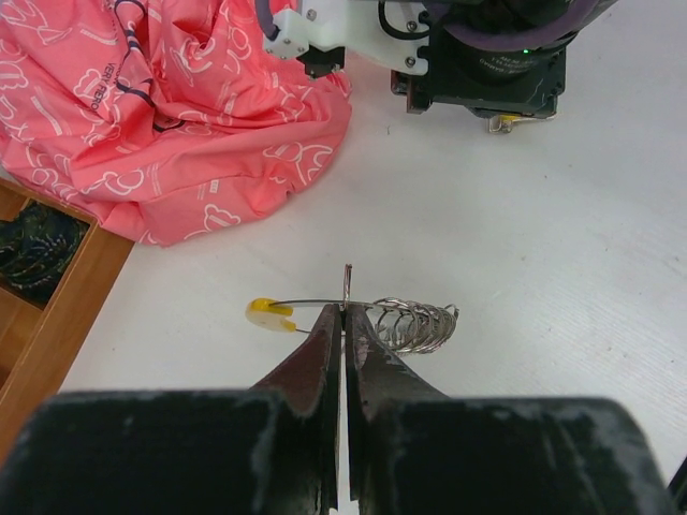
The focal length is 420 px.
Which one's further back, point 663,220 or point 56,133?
point 56,133

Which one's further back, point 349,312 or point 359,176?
point 359,176

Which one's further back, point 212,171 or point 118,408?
point 212,171

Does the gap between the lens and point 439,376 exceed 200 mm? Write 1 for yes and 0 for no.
1

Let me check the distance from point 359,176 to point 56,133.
315 mm

